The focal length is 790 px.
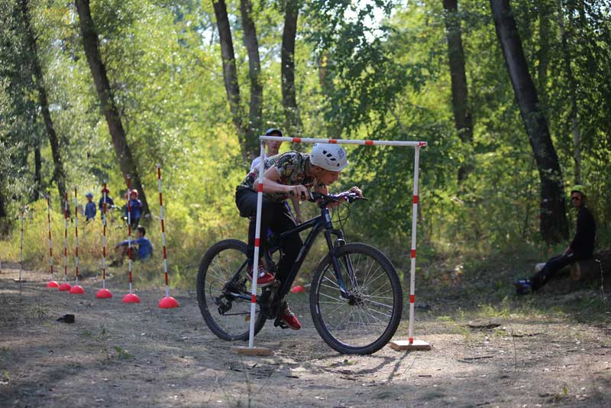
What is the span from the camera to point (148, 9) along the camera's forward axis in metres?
25.5

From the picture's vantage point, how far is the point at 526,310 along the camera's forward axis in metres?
10.4

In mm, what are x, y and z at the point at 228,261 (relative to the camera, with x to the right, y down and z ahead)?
(-797, 599, 8227)

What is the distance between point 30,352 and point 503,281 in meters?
8.60

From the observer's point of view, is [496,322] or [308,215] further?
[308,215]

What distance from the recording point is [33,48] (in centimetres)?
2495

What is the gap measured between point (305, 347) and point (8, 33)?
16260 millimetres

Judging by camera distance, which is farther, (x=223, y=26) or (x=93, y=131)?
(x=93, y=131)

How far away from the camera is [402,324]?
9.30 m

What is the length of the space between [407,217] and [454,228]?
1.72m

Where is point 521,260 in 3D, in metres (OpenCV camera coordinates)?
(3.71, 0.98, 13.62)

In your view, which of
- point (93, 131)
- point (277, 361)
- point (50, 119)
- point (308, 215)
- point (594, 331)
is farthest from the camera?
point (93, 131)

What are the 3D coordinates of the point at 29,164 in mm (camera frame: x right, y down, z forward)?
(-10388, -1480, 29812)

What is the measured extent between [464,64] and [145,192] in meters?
16.1

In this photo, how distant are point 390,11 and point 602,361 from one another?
997 cm

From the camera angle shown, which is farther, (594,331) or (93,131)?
(93,131)

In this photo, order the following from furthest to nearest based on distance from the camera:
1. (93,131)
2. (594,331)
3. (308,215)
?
(93,131)
(308,215)
(594,331)

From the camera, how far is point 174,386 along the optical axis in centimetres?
536

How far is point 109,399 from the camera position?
4.85 metres

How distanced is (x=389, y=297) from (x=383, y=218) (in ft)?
27.5

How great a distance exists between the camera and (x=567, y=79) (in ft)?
43.9

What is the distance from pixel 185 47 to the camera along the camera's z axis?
37.6 meters

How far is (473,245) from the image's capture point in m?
15.4
